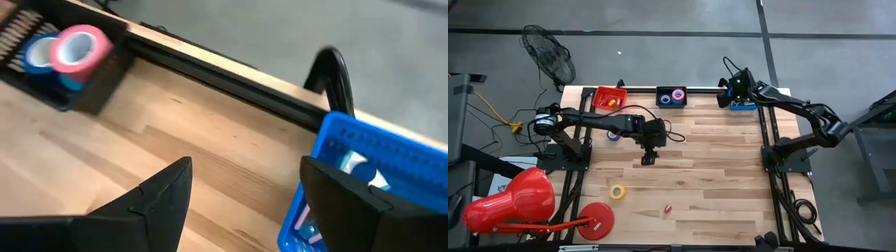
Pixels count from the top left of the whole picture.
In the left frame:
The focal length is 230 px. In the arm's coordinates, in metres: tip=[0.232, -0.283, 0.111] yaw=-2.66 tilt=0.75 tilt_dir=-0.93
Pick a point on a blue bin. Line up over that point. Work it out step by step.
Blue bin: at (371, 157)
Going straight down, the gripper lands at: (256, 191)
Gap right in the picture ≈ 0.103 m
Gap up in the picture ≈ 0.025 m
Picture right, in the arm's axes = (cos(yaw), sin(yaw)) = (cos(-2.66), sin(-2.66)) = (-0.886, -0.463)
Picture up, in the arm's axes = (-sin(yaw), cos(yaw)) = (0.463, -0.886)
Move = gap right × picture right + gap up × picture up = 0.103 × (-0.886, -0.463) + 0.025 × (0.463, -0.886) = (-0.080, -0.070) m
Goal = tip + move = (0.232, -0.283) + (-0.080, -0.070) = (0.152, -0.353) m
Distance to move = √((-0.080)² + (-0.070)²) = 0.106 m
Lined up before moving (within 0.02 m)? 0.106 ≥ 0.02, so no
